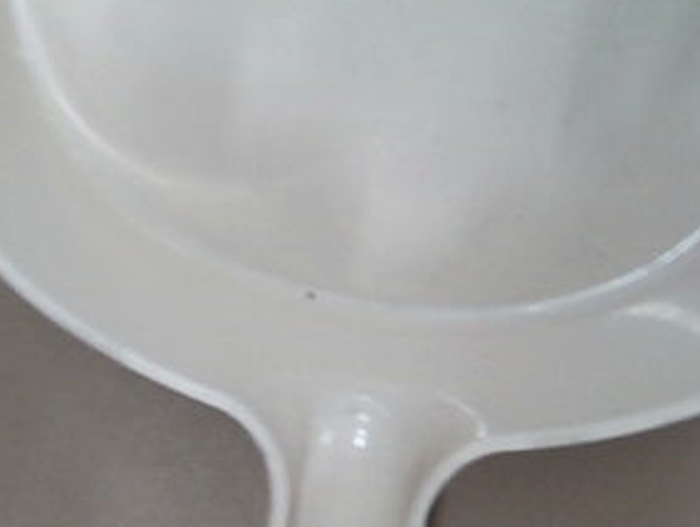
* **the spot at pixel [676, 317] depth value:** 213 millimeters.
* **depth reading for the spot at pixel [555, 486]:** 248 millimeters.
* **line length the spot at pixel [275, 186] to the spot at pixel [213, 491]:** 82 millimeters.
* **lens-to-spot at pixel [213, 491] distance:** 250 millimeters.
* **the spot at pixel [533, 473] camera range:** 247 millimeters.
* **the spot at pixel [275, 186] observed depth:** 234 millimeters.
